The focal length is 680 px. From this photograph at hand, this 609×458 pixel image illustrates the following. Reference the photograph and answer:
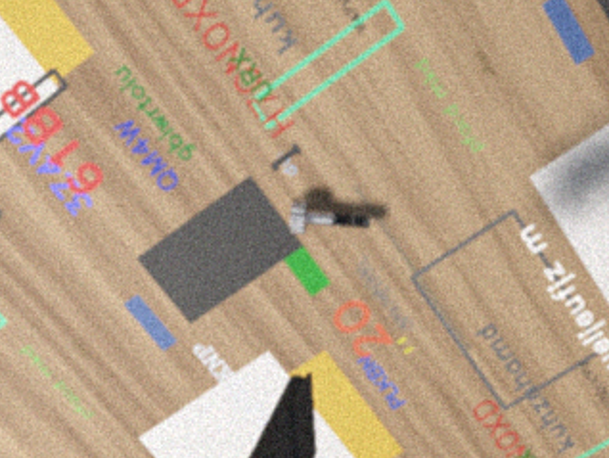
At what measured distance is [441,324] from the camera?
0.788 ft

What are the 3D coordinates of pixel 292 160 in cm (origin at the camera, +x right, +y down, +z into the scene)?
(-0.3, -2.3, 23.7)

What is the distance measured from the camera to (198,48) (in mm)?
235

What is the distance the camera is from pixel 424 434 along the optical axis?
250 mm

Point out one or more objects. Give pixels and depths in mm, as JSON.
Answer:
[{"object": "bolt", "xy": [322, 217], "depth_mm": 231}]

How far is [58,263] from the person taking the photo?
25.8cm

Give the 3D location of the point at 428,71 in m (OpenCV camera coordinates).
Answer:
(0.041, -0.051, 0.224)

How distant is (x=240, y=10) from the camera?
230mm

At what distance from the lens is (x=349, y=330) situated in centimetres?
24.6

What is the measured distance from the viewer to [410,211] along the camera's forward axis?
234 mm

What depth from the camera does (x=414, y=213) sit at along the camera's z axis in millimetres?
234
